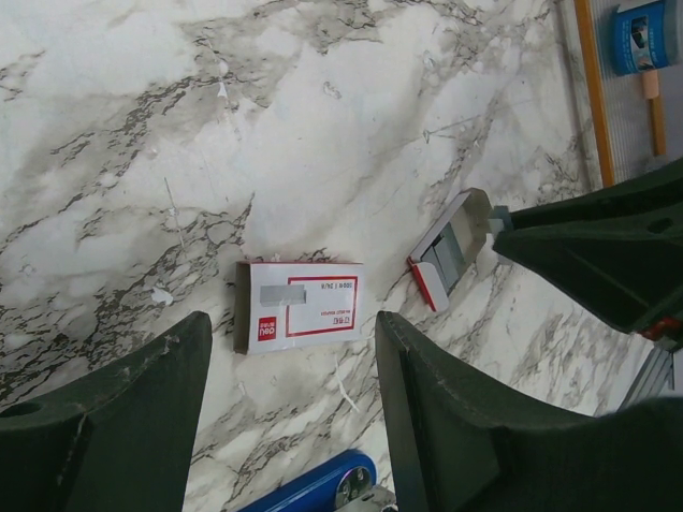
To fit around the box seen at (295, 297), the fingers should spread 39 mm.
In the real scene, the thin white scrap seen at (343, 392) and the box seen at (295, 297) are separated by 71 mm, point to point.
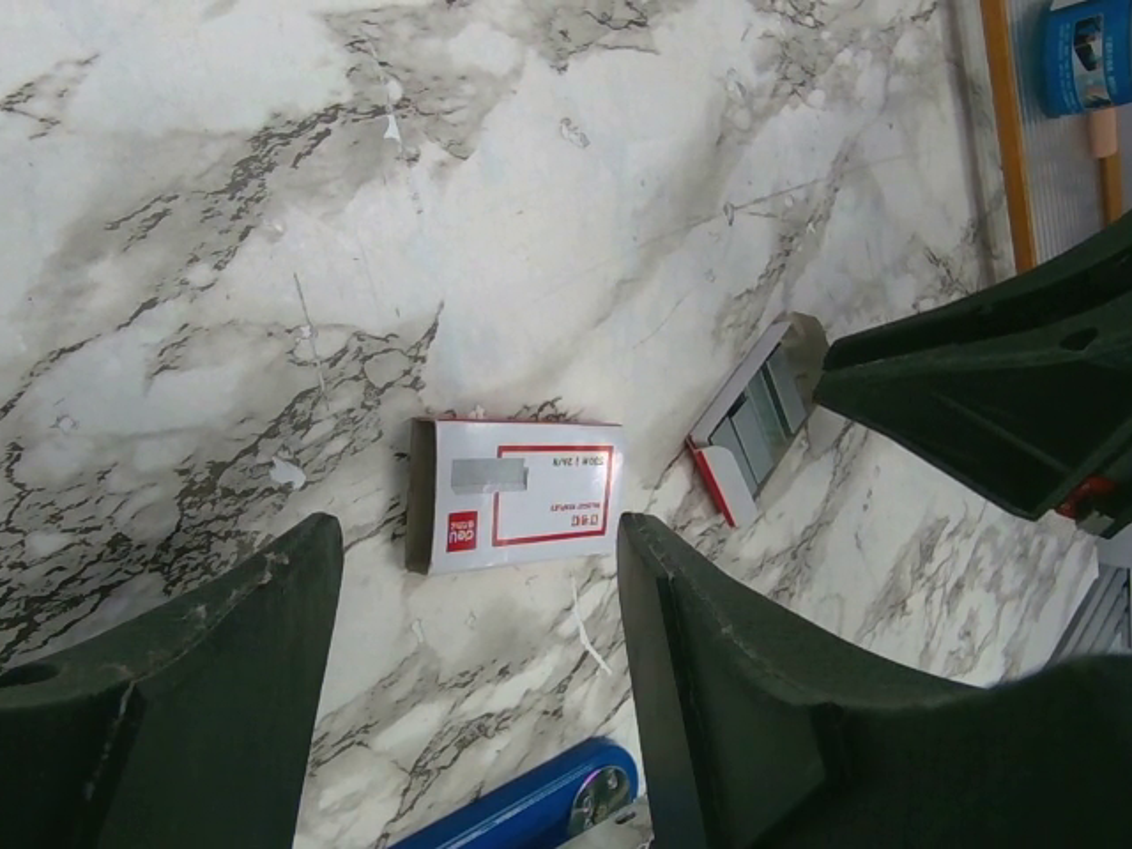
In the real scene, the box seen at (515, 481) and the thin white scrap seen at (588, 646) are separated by 71 mm, point to point.
